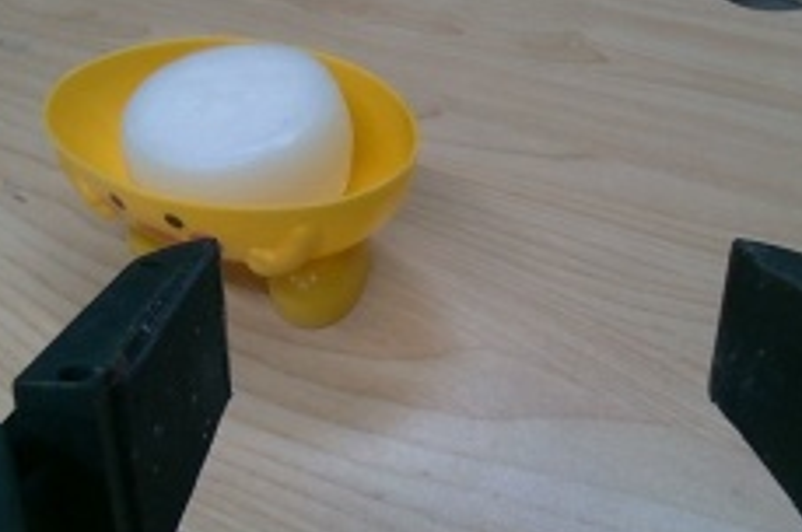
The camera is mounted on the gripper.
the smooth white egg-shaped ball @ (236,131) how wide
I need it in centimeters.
approx. 6.3 centimeters
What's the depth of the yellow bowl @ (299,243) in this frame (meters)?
approx. 0.202 meters
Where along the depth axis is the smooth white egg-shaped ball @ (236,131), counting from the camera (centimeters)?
approx. 20.6 centimeters
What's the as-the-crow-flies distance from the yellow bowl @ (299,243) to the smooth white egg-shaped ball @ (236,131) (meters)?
approx. 0.035 meters
